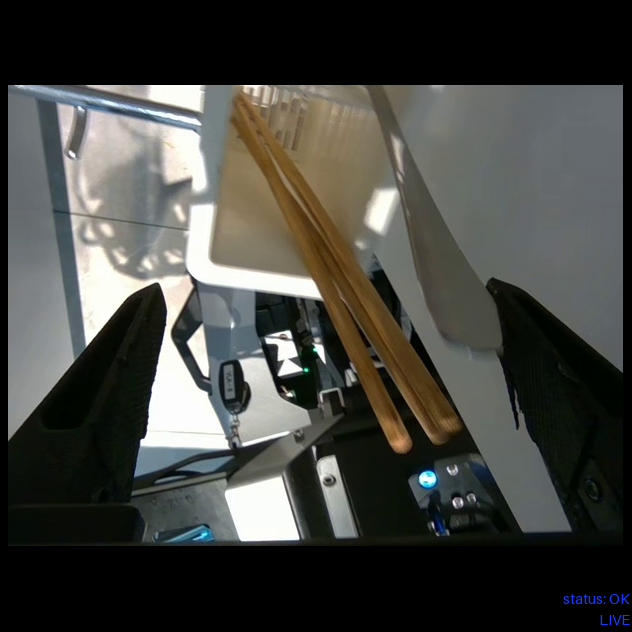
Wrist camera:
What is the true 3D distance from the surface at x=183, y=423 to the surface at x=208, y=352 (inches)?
22.2 in
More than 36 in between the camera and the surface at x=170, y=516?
No
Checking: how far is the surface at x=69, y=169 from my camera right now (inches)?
28.1 in
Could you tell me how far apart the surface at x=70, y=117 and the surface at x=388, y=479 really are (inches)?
29.1 in
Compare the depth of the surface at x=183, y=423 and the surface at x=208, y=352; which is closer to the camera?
The surface at x=208, y=352
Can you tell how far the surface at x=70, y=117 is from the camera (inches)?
26.6 in
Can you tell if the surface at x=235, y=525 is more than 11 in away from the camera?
Yes
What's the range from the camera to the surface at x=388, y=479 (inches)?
14.1 in
